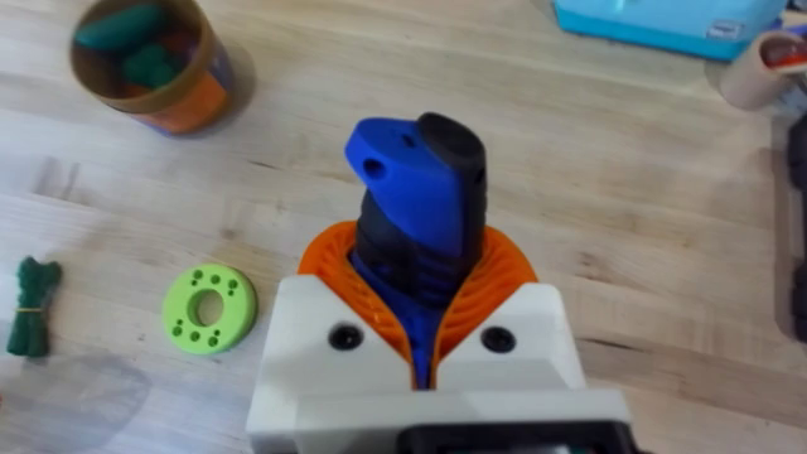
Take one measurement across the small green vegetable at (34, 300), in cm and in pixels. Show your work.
Actual size ≈ 9.6 cm
Opposite edges: (26, 356), (41, 262)
Size in pixels = √((41 - 26)² + (356 - 262)²) = 95 px
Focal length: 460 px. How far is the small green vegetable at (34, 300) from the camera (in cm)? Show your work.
Depth = focal length · actual size / size in pixels = 460 · 9.6 / 95 = 46.5 cm
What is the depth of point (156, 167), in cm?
54.0
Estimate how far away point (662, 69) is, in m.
0.536
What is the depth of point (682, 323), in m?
0.450
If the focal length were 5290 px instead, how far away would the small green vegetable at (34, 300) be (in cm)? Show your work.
Depth = focal length · actual size / size in pixels = 5290 · 9.6 / 95 = 534.6 cm
